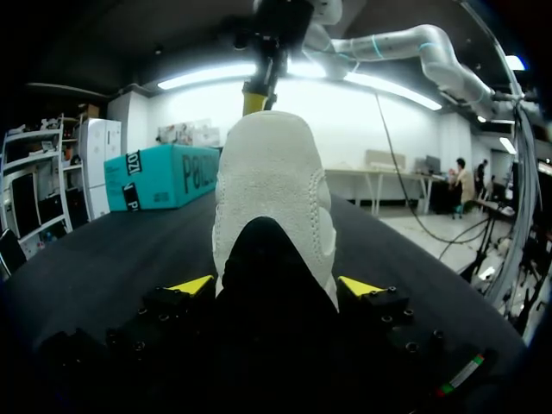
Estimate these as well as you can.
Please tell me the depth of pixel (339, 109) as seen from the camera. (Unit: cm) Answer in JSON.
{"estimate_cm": 279}
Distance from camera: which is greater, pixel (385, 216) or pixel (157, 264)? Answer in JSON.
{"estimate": "pixel (385, 216)"}
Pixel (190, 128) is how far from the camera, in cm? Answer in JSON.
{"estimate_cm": 280}
